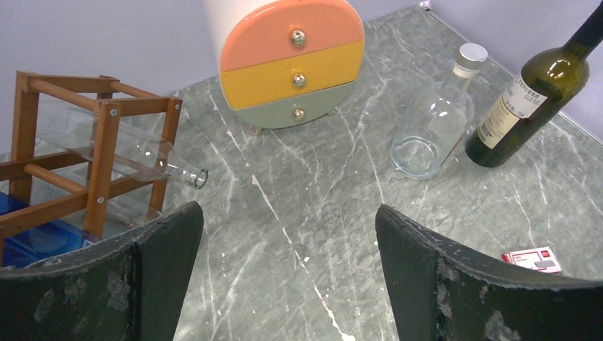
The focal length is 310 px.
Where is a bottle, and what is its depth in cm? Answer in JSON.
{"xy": [549, 81], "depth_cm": 39.1}
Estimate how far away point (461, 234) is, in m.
0.49
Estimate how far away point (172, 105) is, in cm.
41.7
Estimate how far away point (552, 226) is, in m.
0.49
